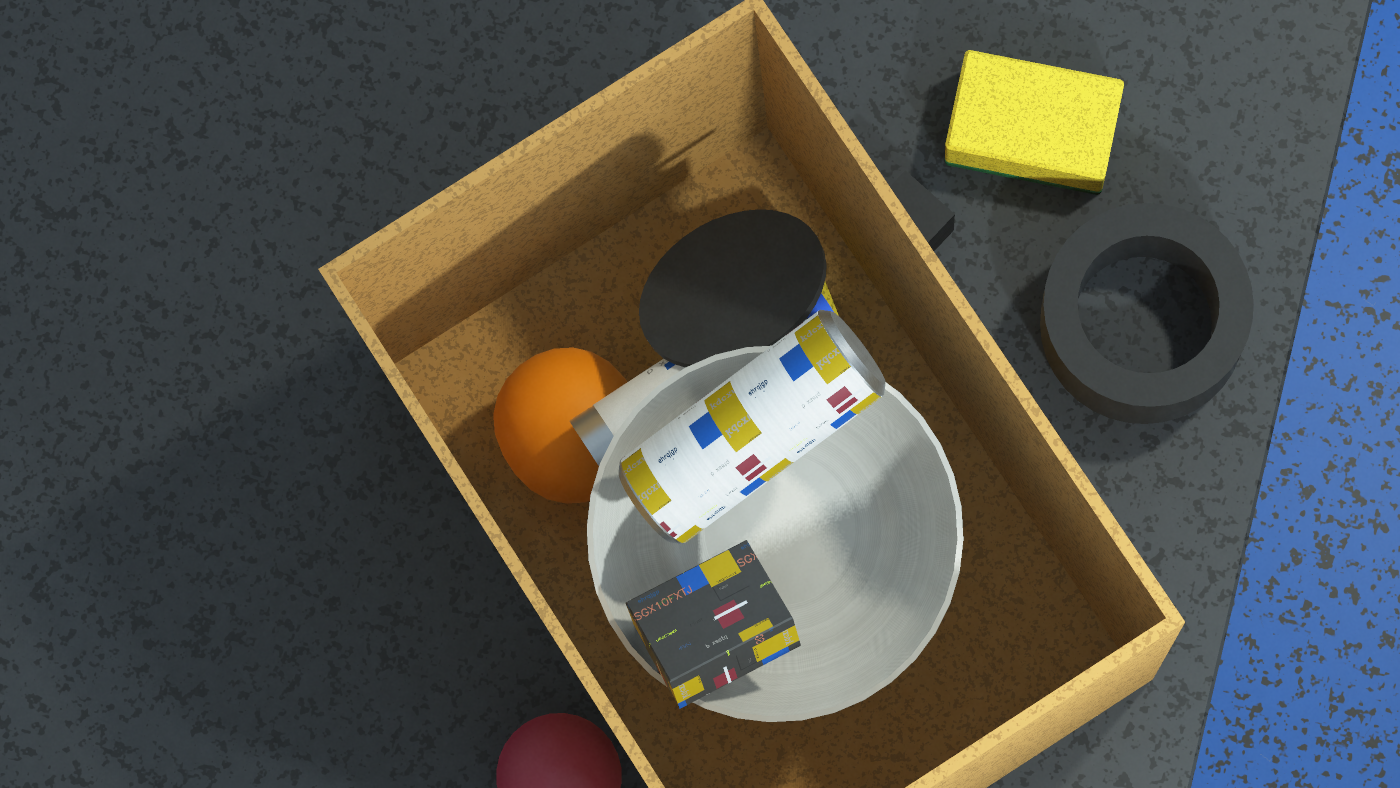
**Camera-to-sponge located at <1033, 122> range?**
about 2.00 m

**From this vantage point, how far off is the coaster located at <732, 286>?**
about 1.91 m

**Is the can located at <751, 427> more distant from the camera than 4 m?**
no

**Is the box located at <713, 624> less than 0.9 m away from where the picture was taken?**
no

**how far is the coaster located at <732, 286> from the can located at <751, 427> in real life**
about 0.13 m

